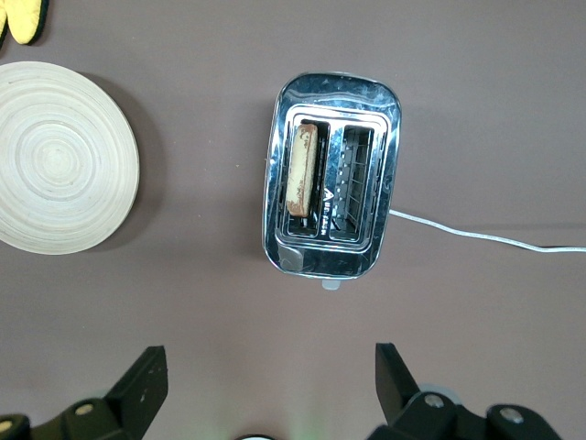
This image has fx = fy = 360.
> To grab the toaster located at 336,121, do I steer left or right? Return JSON.
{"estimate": "right"}
> what depth is the toaster located at 336,121 at
In meters, please. A rough figure will do. Return JSON.
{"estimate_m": 0.42}
> Which way, up or down in the wrist camera picture, should the jaws move so they point straight at the toaster located at 336,121? Return JSON.
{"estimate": "up"}
